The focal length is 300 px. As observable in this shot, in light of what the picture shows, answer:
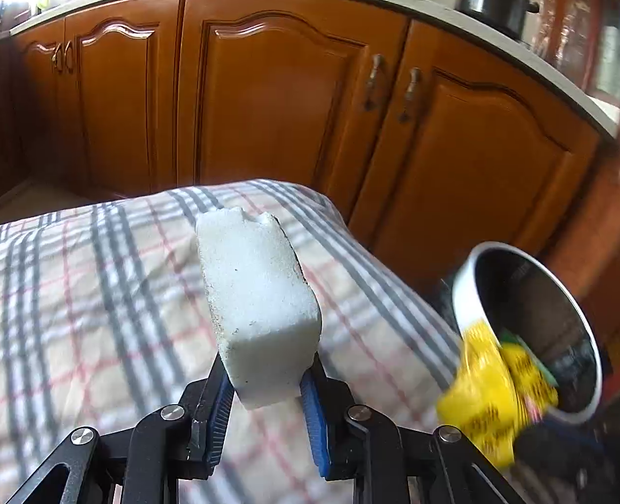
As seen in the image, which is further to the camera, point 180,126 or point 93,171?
point 93,171

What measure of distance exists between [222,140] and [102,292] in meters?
0.56

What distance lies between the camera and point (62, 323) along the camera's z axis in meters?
0.13

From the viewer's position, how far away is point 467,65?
1.384 feet

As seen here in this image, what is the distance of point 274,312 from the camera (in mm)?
74

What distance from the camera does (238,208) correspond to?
9.6 cm

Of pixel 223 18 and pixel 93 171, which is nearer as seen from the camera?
pixel 223 18

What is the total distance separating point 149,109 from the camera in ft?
2.07

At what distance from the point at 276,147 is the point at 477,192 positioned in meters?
0.43

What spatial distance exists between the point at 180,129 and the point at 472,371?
0.74 meters

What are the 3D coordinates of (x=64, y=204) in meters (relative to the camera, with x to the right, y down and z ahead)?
(-0.894, -0.202, 0.856)

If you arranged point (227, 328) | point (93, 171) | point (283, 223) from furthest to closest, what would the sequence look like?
point (93, 171) → point (283, 223) → point (227, 328)

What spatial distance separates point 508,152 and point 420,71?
0.742ft

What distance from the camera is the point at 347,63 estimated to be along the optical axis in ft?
1.60

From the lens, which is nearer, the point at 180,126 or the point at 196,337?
the point at 196,337

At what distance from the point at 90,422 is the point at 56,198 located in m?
1.20

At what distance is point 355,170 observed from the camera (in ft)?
2.00

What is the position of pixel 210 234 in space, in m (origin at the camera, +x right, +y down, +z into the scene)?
(-0.029, -0.005, 0.087)

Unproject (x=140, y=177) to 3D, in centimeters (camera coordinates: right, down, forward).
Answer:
(-47.8, -22.7, 76.5)

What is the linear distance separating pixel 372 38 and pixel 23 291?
59.9 cm

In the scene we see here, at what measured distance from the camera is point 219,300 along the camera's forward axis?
7.4 cm

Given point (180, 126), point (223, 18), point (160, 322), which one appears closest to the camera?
point (160, 322)

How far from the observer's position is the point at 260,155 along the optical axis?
0.65 m
